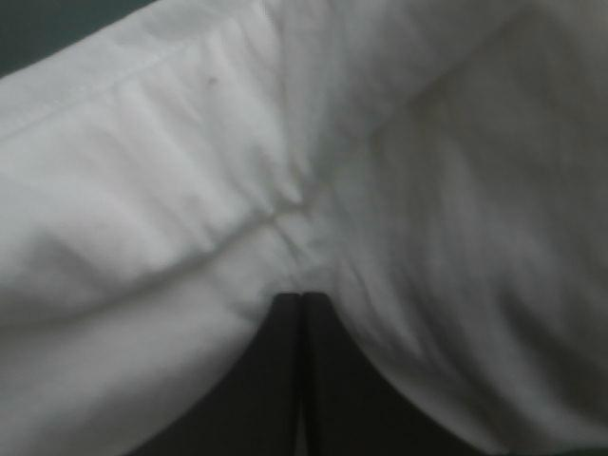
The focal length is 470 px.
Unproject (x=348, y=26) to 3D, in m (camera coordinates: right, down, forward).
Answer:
(0.012, -0.047, 0.123)

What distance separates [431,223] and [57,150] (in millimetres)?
94

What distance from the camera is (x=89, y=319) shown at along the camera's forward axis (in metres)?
0.113

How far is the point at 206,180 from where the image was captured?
4.73 inches

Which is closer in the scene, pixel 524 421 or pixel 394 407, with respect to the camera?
pixel 394 407

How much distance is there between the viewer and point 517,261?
11.5cm

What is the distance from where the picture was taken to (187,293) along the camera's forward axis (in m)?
0.118

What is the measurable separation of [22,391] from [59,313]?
19 millimetres

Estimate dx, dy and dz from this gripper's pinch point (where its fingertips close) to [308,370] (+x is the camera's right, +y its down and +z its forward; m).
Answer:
(0.000, 0.002, -0.026)

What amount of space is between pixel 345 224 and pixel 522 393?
2.31 inches

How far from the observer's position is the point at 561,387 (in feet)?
0.371

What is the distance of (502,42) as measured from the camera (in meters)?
0.120

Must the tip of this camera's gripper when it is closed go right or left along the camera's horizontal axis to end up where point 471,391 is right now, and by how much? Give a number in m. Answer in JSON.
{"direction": "right", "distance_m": 0.041}

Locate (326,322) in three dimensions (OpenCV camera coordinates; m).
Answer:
(0.006, 0.025, 0.099)

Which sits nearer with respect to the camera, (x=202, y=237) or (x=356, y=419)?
(x=356, y=419)

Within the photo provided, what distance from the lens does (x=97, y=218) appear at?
0.369ft

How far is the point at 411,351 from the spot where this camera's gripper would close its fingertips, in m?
0.028

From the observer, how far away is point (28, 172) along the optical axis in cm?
11.2

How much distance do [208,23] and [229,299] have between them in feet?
0.239

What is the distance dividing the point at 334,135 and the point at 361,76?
17mm

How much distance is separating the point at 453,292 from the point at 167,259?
71 mm

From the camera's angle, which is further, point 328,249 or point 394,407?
point 328,249

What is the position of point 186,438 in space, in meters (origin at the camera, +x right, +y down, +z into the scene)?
(-0.015, 0.030, 0.062)

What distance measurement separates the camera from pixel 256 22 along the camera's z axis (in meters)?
0.127
